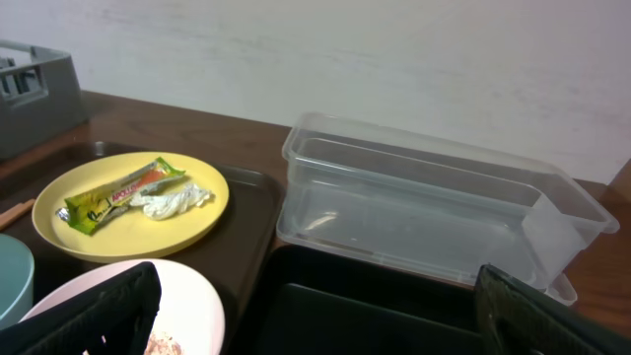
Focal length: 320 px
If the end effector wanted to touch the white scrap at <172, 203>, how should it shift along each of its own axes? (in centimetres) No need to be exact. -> The gripper should go 16 centimetres left, 10 centimetres down and 23 centimetres forward.
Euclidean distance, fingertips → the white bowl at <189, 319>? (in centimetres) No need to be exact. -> Estimated at 18 centimetres.
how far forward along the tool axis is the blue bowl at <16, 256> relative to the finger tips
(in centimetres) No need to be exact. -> About 11 centimetres.
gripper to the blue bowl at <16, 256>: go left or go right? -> Going by the photo, left.
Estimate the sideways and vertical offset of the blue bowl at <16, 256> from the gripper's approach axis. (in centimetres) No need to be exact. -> In the tool frame, pointing the fingers straight at the blue bowl at <16, 256> calls for a shift of 22 centimetres left and 8 centimetres down.
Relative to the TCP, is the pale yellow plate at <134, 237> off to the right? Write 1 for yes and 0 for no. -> 0
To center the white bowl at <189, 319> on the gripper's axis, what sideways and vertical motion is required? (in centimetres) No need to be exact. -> The in-plane displacement from the gripper axis to the white bowl at <189, 319> amounts to 9 centimetres left and 12 centimetres down.
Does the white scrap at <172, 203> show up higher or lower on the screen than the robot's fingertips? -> In the image, the white scrap at <172, 203> appears higher than the robot's fingertips.
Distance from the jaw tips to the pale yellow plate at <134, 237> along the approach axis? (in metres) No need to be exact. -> Roughly 0.19 metres ahead of the tips.
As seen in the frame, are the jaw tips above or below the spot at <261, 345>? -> The jaw tips appear above the spot at <261, 345> in the frame.
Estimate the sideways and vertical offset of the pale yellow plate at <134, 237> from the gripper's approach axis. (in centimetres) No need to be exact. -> You'd move 18 centimetres left and 11 centimetres down.
